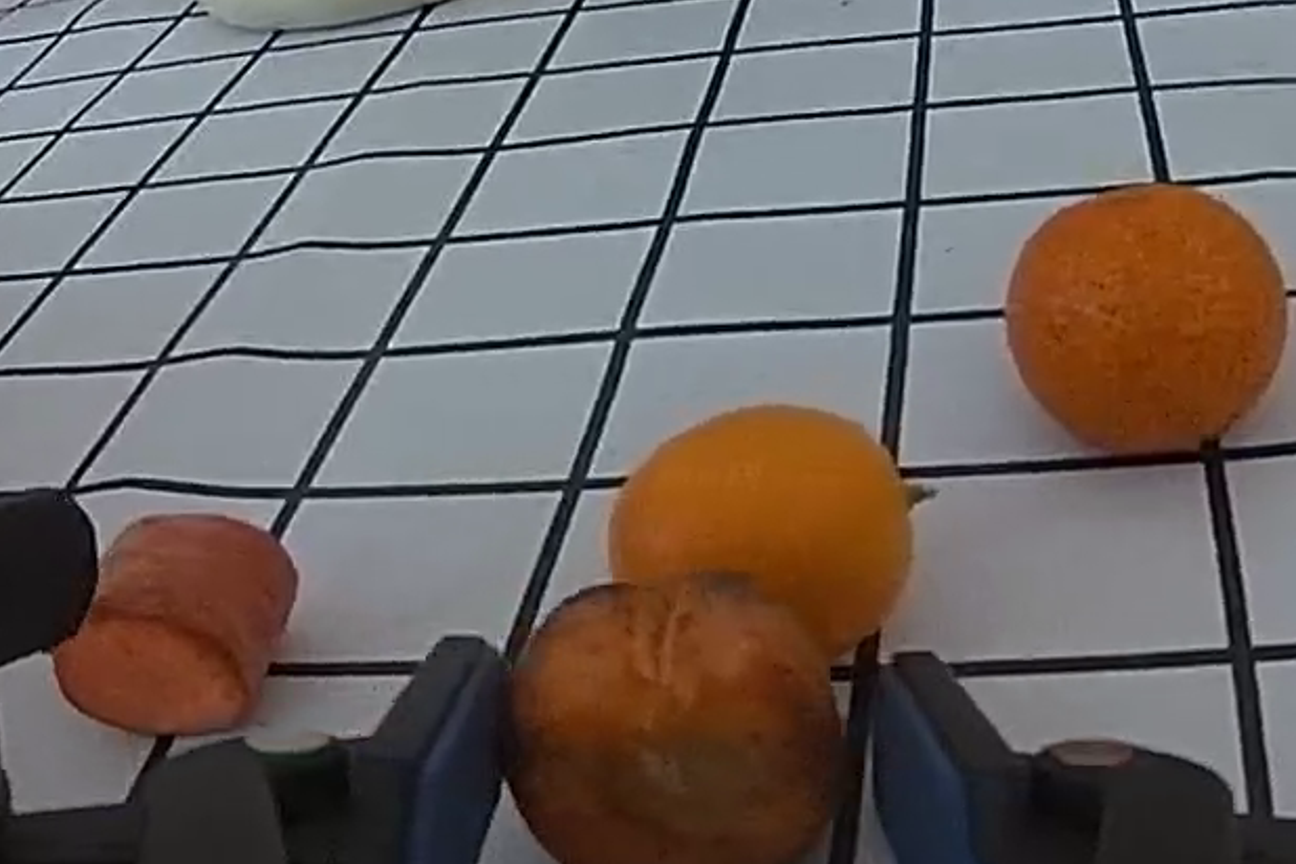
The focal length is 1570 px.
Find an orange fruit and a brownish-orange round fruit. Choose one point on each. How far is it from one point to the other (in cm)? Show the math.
Orange fruit: pixel (1143, 296), depth ≈ 20.3 cm
Brownish-orange round fruit: pixel (678, 749), depth ≈ 13.9 cm
Gap across the image ≈ 7.4 cm
Depth gap = 20.3 − 13.9 = 6.4 cm
Total distance = √(gap across the image² + depth gap²) = √(7.4² + 6.4²) = 9.8 cm
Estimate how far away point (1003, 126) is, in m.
0.311
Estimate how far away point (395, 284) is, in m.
0.301
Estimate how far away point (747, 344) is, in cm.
26.1
